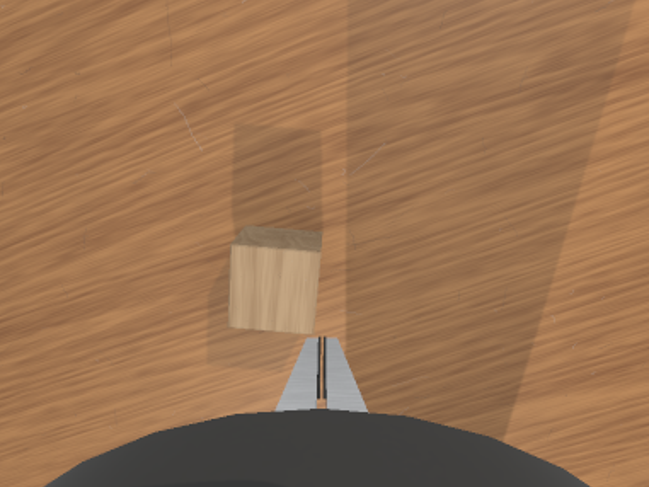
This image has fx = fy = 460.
I'd like the distance from the camera to point column 203, row 12. Report lengths in inches. 9.0 in
How far into the scene is the cube located at column 275, row 280, counting from the camera in inches? 8.6 in
Find the distance between point column 573, row 9 and the camera. Report lengths in inches. 8.9 in
What is the true 3D distance from the cube located at column 275, row 280 to point column 482, row 380 in inches? 5.8 in
How far away does point column 295, row 106 sit from the point where this was shot in inches? 9.4 in
Need the farther of point column 327, row 89 and point column 482, row 380 from the camera. point column 482, row 380
i need the depth for point column 428, row 320
Report lengths in inches. 10.5 in
